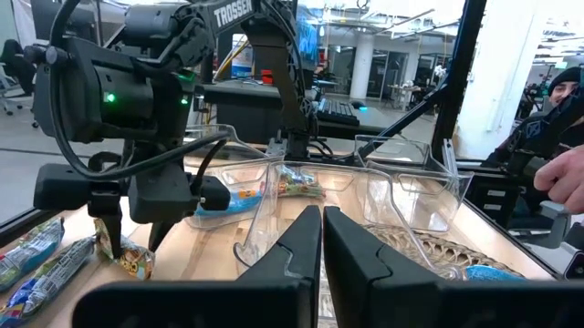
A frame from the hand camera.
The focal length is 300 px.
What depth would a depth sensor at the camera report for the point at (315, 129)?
77.0 centimeters.
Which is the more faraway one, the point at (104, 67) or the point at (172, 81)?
The point at (172, 81).
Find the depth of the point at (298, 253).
6.9 centimeters.
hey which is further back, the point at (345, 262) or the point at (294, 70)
The point at (294, 70).
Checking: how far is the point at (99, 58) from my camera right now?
21.0 centimeters.
